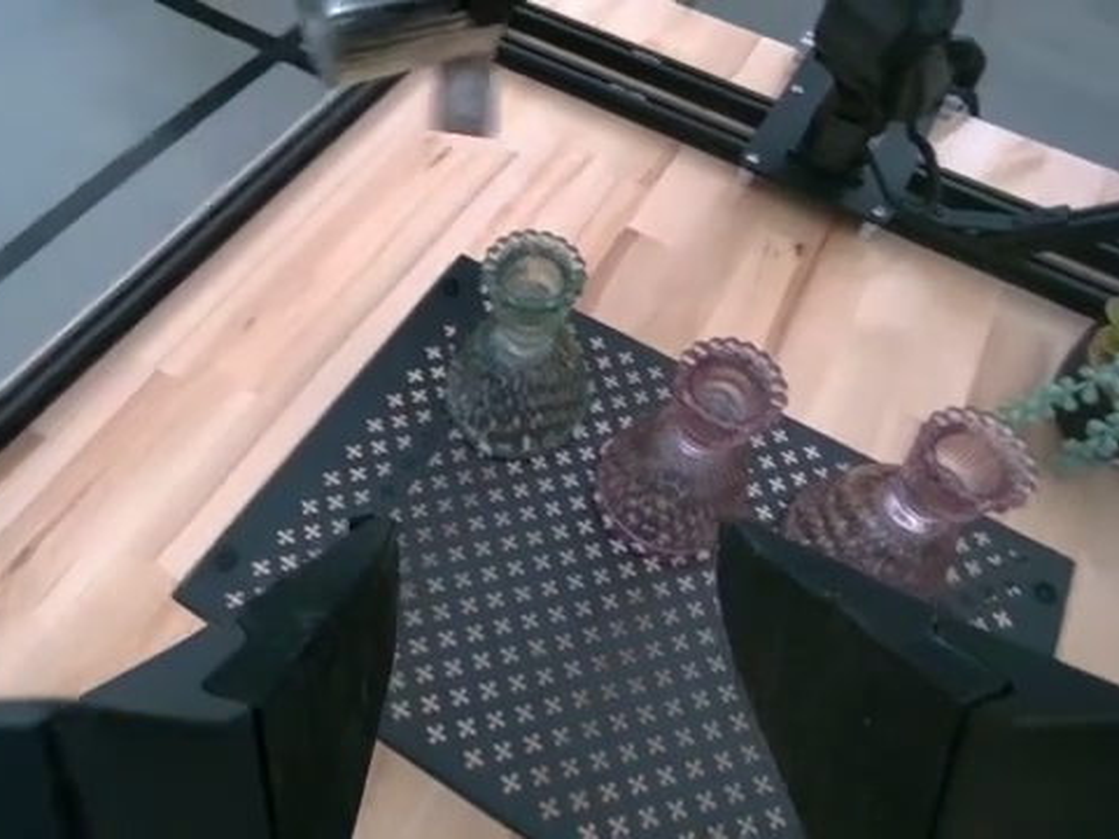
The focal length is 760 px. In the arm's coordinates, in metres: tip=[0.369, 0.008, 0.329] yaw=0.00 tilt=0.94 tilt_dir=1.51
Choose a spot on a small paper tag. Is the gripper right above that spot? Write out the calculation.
Small paper tag: pixel (467, 73)
Where the gripper would land: (481, 778)
Gap right in the picture ≈ -0.016 m
Gap up in the picture ≈ 0.331 m
Picture right, in the arm's axes = (cos(yaw), sin(yaw)) = (cos(0.00), sin(0.00)) = (1.000, 0.000)
Picture up, in the arm's axes = (-sin(yaw), cos(yaw)) = (0.000, 1.000)
Move = gap right × picture right + gap up × picture up = -0.016 × (1.000, 0.000) + 0.331 × (0.000, 1.000) = (-0.016, 0.331) m
New position = tip + move = (0.369, 0.008) + (-0.016, 0.331) = (0.353, 0.339) m
Distance to move = √((-0.016)² + 0.331²) = 0.331 m
Lined up (within 0.02 m)? 0.331 ≥ 0.02, so no
